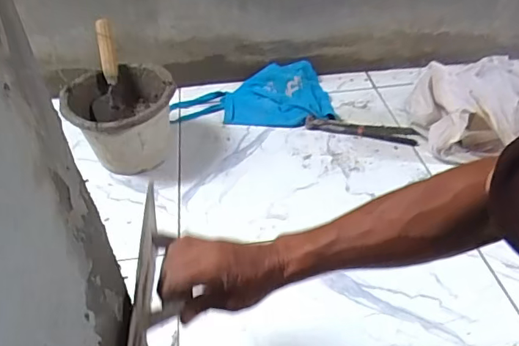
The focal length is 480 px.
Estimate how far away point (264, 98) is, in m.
1.148
